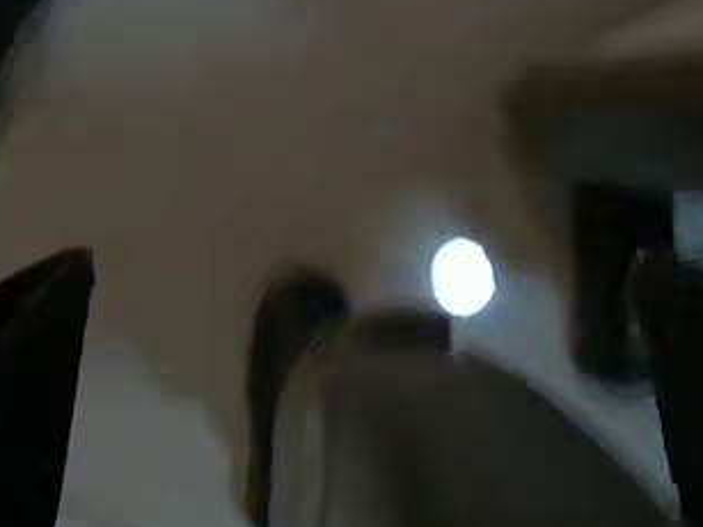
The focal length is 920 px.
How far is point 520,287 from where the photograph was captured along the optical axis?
0.629 metres

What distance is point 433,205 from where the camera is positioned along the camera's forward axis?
0.614 meters

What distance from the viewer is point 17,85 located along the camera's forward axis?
0.534 m

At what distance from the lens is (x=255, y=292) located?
587mm

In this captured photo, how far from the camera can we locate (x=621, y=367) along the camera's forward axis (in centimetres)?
61.8

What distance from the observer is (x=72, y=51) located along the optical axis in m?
0.541

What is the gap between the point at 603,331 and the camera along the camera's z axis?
24.41 inches

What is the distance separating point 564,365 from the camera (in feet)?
2.087
